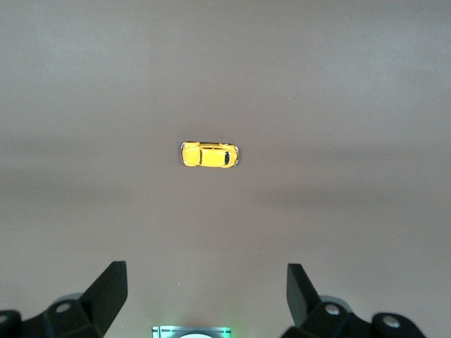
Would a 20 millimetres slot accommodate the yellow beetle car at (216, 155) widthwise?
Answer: No
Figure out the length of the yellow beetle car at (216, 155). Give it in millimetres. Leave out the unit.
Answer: 110
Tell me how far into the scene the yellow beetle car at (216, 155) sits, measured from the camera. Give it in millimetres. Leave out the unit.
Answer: 509
